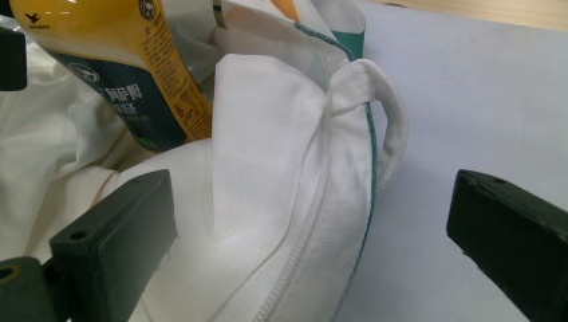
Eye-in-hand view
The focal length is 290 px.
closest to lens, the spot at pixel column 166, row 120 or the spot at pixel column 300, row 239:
spot at pixel column 300, row 239
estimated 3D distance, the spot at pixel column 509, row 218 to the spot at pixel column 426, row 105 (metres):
0.17
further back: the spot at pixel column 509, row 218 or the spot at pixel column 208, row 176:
spot at pixel column 208, row 176
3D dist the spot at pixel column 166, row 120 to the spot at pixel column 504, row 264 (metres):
0.17
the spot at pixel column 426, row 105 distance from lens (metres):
0.22
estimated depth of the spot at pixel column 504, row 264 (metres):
0.07
